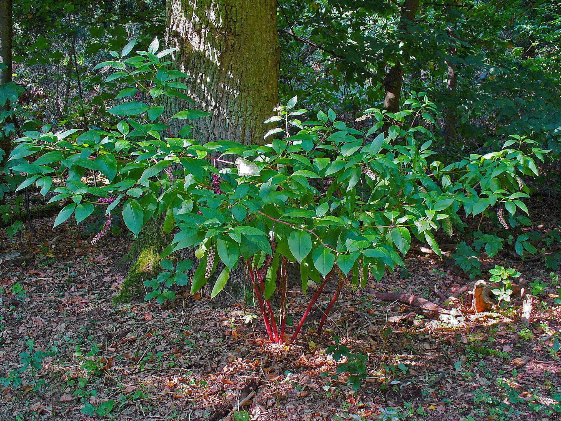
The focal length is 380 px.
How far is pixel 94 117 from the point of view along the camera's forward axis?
5.18m

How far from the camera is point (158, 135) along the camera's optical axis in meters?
1.51

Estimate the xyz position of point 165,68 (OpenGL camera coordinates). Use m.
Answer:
(-0.51, 0.63, -1.70)

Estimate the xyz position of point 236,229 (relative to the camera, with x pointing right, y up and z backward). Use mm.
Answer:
(-129, -57, -1128)

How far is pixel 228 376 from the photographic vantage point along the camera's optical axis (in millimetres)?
2035

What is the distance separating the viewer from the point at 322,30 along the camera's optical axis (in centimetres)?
392

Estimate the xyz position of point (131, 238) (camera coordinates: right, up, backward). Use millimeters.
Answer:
(-1364, -256, -3482)

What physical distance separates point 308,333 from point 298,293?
0.46m

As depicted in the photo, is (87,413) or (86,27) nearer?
(87,413)

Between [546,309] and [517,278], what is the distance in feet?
1.70

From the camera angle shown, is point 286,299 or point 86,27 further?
point 86,27

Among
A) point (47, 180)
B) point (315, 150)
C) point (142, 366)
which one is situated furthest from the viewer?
point (315, 150)

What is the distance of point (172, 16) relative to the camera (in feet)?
7.99

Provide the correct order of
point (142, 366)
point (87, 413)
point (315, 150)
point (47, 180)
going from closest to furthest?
point (47, 180) < point (87, 413) < point (142, 366) < point (315, 150)

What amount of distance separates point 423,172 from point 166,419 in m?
1.73

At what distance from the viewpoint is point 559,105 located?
3.34 metres

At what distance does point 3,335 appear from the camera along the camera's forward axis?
7.45 ft

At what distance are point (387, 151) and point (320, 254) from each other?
2.40 metres

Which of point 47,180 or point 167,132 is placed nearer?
point 47,180

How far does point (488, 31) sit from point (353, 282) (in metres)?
3.99

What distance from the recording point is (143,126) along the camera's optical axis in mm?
1589

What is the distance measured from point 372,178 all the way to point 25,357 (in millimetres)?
2024

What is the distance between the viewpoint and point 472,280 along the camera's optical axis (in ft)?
10.6
